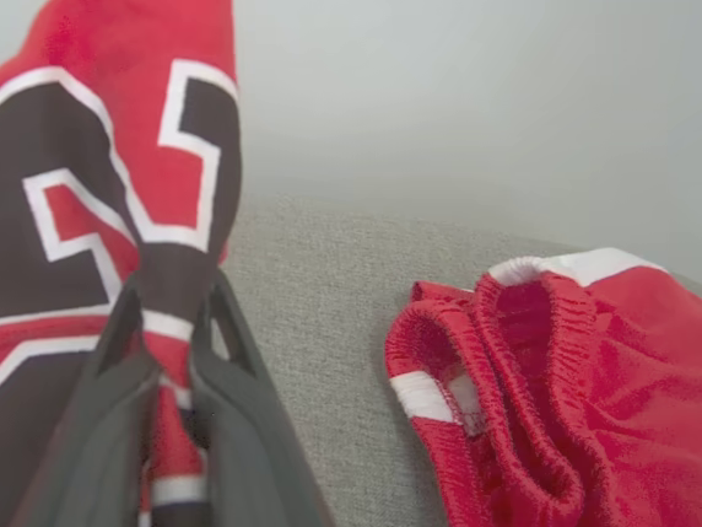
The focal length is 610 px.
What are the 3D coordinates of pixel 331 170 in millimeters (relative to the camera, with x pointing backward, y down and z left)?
(-423, -64, 15)

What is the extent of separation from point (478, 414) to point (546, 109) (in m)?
0.25

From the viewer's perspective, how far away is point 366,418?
0.21 m

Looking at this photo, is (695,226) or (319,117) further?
(695,226)

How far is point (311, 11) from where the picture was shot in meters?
0.34

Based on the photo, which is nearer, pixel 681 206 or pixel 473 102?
pixel 473 102

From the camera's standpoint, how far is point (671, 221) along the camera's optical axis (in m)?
0.48

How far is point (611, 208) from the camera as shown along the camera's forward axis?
1.529 ft

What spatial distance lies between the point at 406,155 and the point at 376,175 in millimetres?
24

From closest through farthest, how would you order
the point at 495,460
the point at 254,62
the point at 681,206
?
1. the point at 495,460
2. the point at 254,62
3. the point at 681,206

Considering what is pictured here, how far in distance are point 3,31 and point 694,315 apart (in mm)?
370

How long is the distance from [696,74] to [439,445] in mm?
303

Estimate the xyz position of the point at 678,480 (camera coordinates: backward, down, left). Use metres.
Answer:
(-0.190, 0.060, -0.088)

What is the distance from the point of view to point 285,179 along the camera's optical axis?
42.5 cm

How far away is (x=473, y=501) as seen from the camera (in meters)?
0.19

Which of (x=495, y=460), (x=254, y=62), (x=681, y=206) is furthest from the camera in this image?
(x=681, y=206)

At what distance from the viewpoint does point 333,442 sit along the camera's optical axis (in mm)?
198

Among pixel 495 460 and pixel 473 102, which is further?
pixel 473 102

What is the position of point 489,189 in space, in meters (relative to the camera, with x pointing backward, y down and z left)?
(-0.446, -0.050, -0.089)

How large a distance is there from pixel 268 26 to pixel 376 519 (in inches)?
10.73

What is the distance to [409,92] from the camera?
0.39 metres

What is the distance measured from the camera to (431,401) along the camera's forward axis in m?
0.21

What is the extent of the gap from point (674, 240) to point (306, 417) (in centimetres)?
38.0
